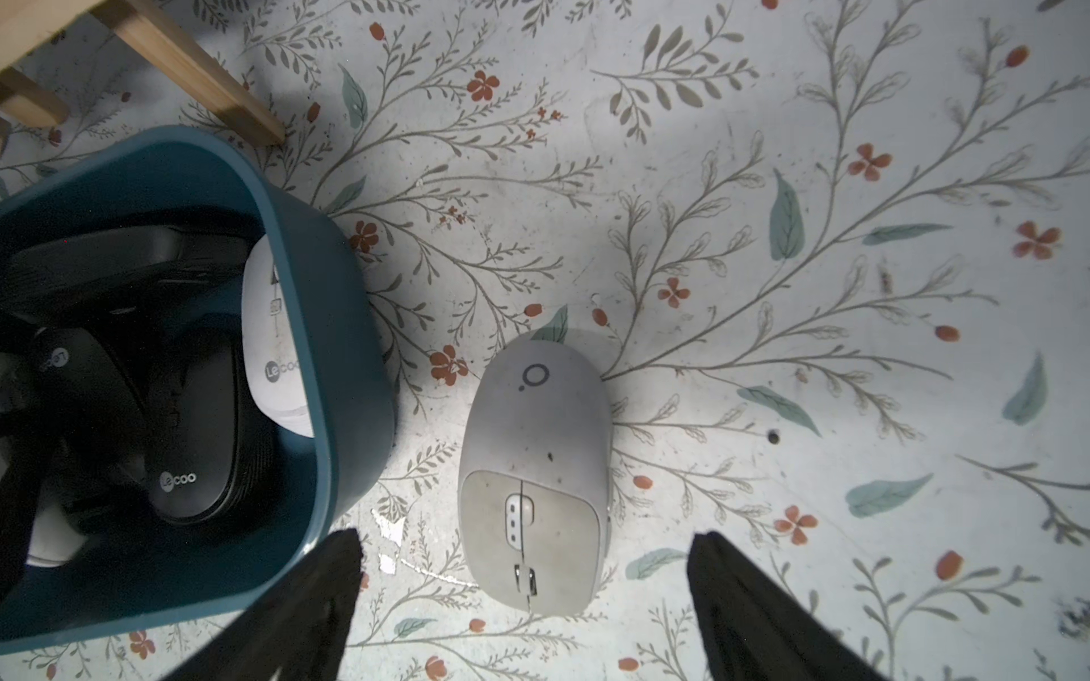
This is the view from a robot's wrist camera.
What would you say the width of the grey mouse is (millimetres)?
The grey mouse: about 60 mm.
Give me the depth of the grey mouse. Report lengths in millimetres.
The depth is 141 mm.
